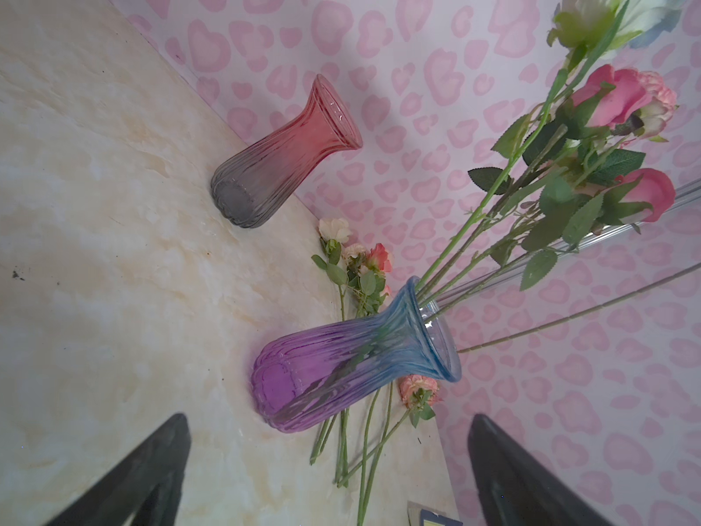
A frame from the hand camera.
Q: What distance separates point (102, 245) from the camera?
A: 26.2 cm
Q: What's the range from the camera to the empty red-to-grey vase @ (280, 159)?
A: 39.2 cm
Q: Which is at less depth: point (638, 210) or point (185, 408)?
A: point (185, 408)
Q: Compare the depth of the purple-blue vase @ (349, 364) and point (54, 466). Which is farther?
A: the purple-blue vase @ (349, 364)
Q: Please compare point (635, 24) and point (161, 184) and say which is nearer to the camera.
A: point (635, 24)
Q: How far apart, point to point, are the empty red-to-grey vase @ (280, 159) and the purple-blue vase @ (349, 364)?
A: 26.2 cm
